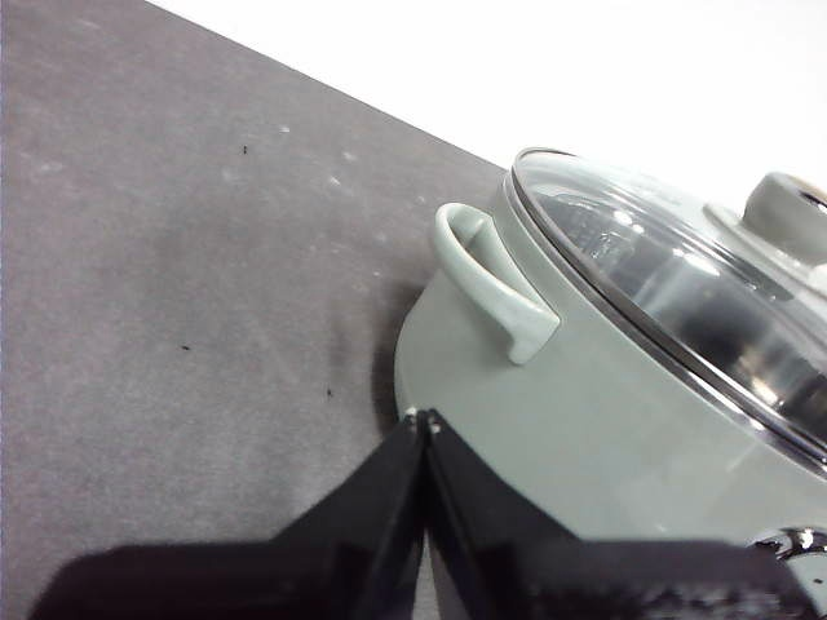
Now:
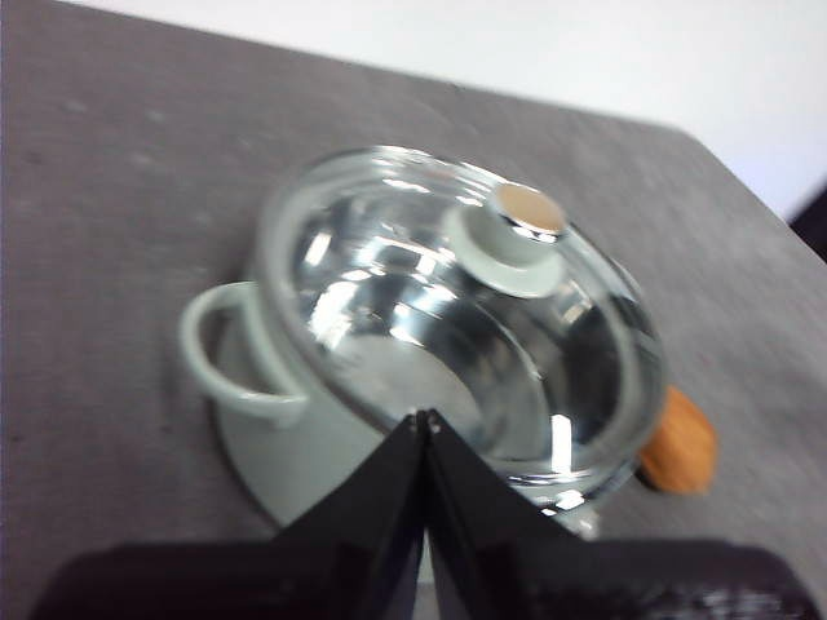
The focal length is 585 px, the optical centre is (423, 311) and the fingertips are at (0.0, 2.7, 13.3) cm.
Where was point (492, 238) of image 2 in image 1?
[779, 219]
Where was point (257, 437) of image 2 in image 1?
[474, 376]
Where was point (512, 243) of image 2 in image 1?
[808, 222]
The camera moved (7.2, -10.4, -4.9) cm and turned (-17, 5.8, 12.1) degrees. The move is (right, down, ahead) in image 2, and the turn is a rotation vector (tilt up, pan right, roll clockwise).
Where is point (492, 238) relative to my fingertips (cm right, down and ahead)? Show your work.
In image 1: (779, 219)
Lens distortion: small
Corrected for the turn = (779, 219) rotated by (17, -5.8, -12.1) degrees = (690, -36)
Parallax in y = -36 - 238 = -274 px
Pixels from centre = -36 - 311 = -347 px
Depth = (focal length * move down - pixels from centre * move ahead) / parallax = (585 * (-10.4) - (-347) * (-4.9)) / (-274) = (-6084 - 1700.3) / (-274) = -7784.3 / (-274) = 28.4 cm
Right of the camera = (x - centre x) * depth / focal length = (492 - 423) * 28.4 / 585 = 3.3 cm
Down from the camera = (y - centre y) * depth / focal length = (238 - 311) * 28.4 / 585 = -3.5 cm
Offset = (right, down, depth) - fingertips = (3.3, -3.5, 28.4) - (0.0, 2.7, 13.3) = (3.3, -6.2, 15.1) cm
Would closing now pinch that exact spot? no
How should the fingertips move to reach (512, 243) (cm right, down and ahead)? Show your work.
In image 1: (808, 222)
Lens distortion: small
Corrected for the turn = (808, 222) rotated by (17, -5.8, -12.1) degrees = (719, -38)
Parallax in y = -38 - 243 = -281 px
Pixels from centre = -38 - 311 = -349 px
Depth = (focal length * move down - pixels from centre * move ahead) / parallax = (585 * (-10.4) - (-349) * (-4.9)) / (-281) = (-6084 - 1710.1) / (-281) = -7794.1 / (-281) = 27.7 cm
Right of the camera = (x - centre x) * depth / focal length = (512 - 423) * 27.7 / 585 = 4.2 cm
Down from the camera = (y - centre y) * depth / focal length = (243 - 311) * 27.7 / 585 = -3.2 cm
Offset = (right, down, depth) - fingertips = (4.2, -3.2, 27.7) - (0.0, 2.7, 13.3) = (4.2, -5.9, 14.4) cm
Would closing now pinch that exact spot? no
